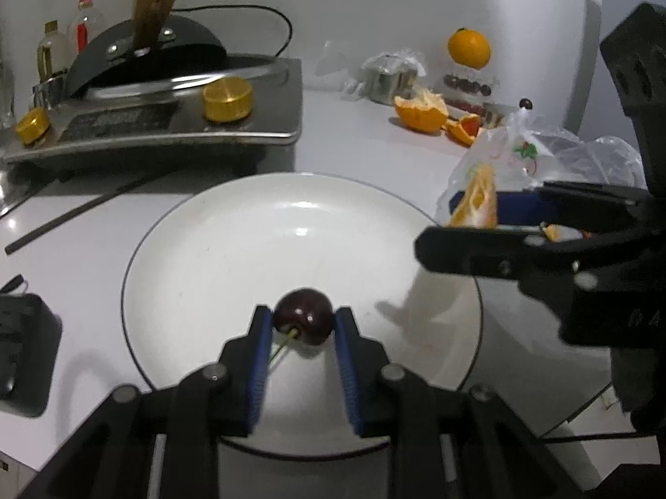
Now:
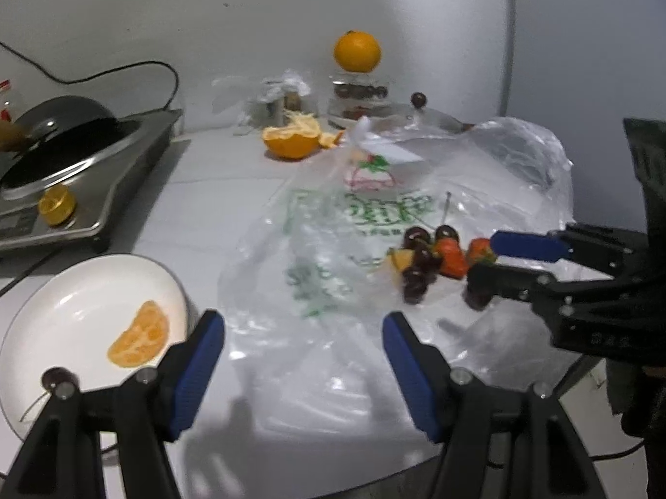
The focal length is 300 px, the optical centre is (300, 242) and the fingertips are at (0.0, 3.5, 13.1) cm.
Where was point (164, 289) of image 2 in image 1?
[401, 219]
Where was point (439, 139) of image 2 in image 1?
[571, 142]
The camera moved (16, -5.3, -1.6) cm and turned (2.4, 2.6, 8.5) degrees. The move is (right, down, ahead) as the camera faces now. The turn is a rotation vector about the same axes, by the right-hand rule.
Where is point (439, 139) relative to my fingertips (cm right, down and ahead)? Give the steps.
In image 1: (571, 142)
Lens distortion: too large to triangulate
Depth by eye ≈ 27.7 cm
Right of the camera ≈ 14.5 cm
Down from the camera ≈ -10.8 cm
Offset = (right, down, depth) - fingertips = (14.5, -10.8, 27.7) - (0.0, 3.5, 13.1) = (14.5, -14.3, 14.6) cm
Between the fingers? no
